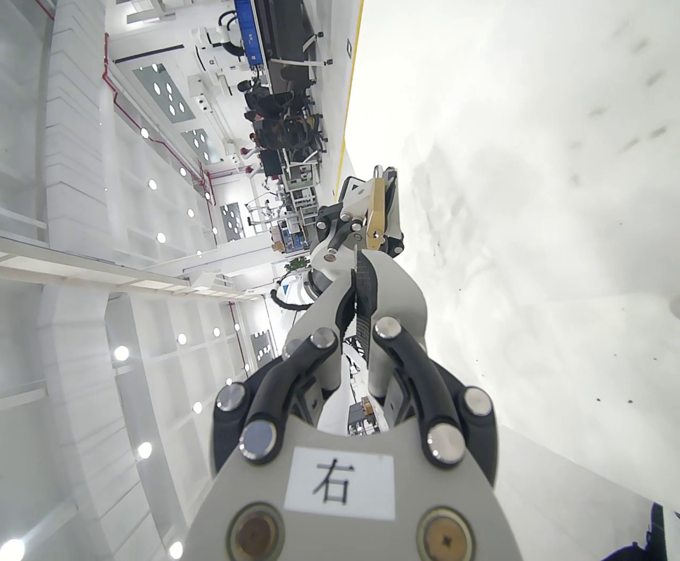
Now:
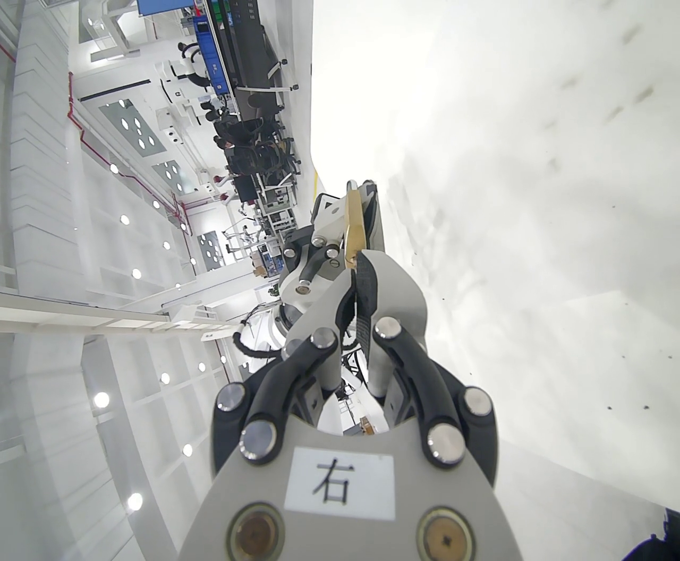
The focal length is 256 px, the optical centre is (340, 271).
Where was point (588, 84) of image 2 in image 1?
[613, 113]
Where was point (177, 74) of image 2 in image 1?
[212, 42]
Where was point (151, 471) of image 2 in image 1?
[162, 423]
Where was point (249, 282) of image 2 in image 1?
[267, 256]
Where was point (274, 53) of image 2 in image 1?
[310, 25]
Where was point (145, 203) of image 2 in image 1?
[172, 169]
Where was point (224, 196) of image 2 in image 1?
[249, 169]
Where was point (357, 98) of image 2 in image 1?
[399, 90]
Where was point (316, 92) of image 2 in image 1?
[358, 76]
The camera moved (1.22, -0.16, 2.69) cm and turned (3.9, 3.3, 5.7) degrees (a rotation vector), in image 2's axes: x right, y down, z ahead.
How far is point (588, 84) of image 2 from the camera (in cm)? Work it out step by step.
In image 1: (613, 113)
Lens distortion: too large to triangulate
Depth by eye: about 10.1 cm
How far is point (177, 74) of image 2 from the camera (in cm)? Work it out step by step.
In image 1: (212, 42)
Lens distortion: too large to triangulate
Depth by eye: about 305.5 cm
